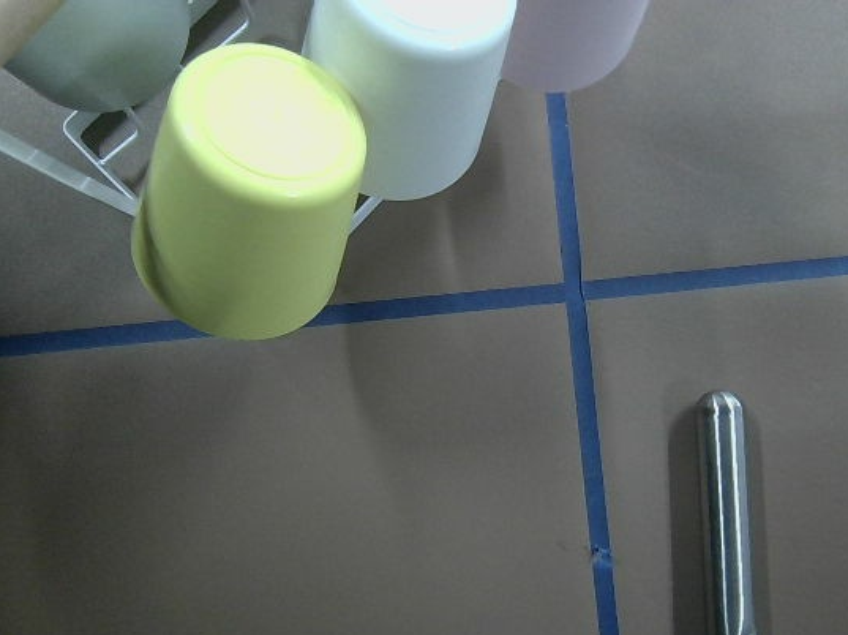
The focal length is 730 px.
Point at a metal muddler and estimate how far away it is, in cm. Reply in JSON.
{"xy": [720, 414], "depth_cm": 35.4}
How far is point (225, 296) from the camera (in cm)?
24.7
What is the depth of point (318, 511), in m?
0.362
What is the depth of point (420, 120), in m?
0.241
